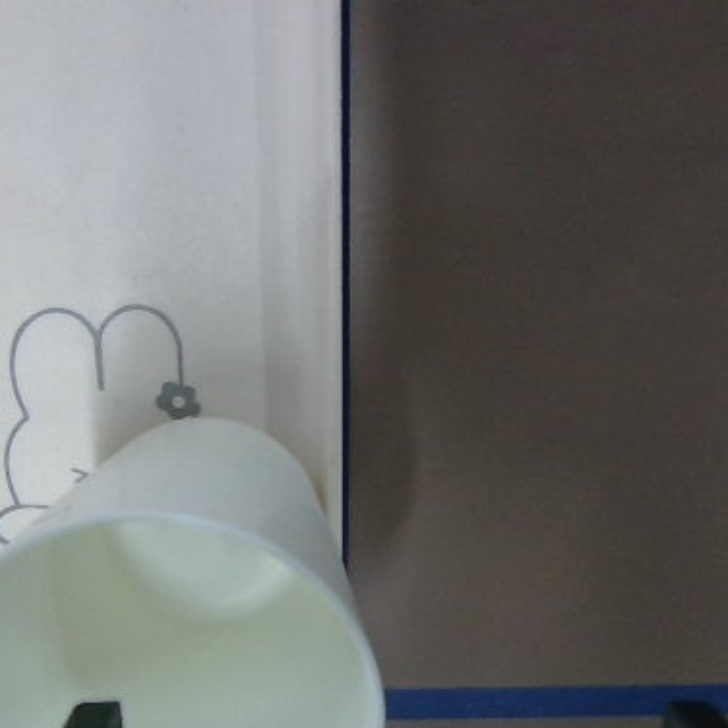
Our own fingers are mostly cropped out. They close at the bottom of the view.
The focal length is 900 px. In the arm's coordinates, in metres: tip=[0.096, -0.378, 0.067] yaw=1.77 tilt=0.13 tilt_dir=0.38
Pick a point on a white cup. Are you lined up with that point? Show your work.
White cup: pixel (179, 589)
Going straight down, the gripper lands at: (373, 545)
Offset right in the image ≈ -0.052 m
Offset up in the image ≈ -0.011 m
Image right, in the arm's axes = (cos(yaw), sin(yaw)) = (cos(1.77), sin(1.77)) = (-0.198, 0.980)
Image up, in the arm's axes = (-sin(yaw), cos(yaw)) = (-0.980, -0.198)
Move = offset right * image right + offset up * image up = -0.052 * (-0.198, 0.980) + (-0.011) * (-0.980, -0.198) = (0.021, -0.049) m
New position = tip + move = (0.096, -0.378) + (0.021, -0.049) = (0.117, -0.427) m
Distance to move = sqrt(0.021^2 + (-0.049)^2) = 0.053 m
Lined up (within 0.02 m)? 0.053 >= 0.02, so no
